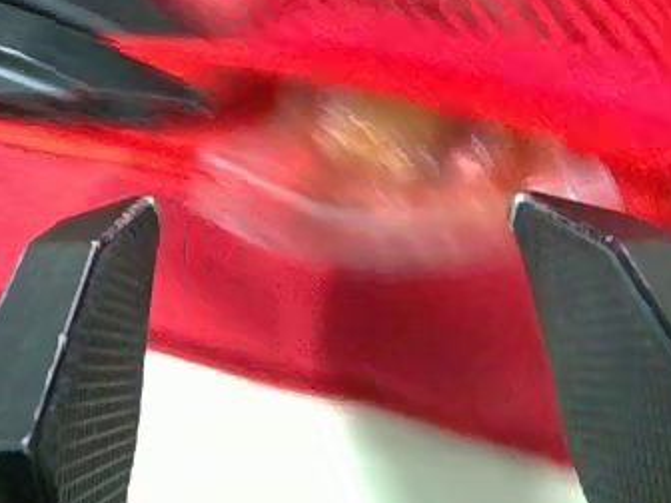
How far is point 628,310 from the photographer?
0.246 feet

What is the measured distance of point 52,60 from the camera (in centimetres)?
11.7

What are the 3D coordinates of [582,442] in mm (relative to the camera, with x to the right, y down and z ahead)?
(26, 20, 88)

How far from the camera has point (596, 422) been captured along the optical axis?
84mm

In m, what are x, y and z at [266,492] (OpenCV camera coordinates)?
(-0.015, 0.050, 0.167)

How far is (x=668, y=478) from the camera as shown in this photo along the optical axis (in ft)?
0.232

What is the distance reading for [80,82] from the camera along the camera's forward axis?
0.118 metres

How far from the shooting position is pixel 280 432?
16.9cm

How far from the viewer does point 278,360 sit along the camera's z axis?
0.547ft

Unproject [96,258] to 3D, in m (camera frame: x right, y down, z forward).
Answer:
(-0.023, 0.001, 0.072)

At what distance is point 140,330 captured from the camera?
8.6cm

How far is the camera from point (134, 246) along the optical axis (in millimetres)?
84
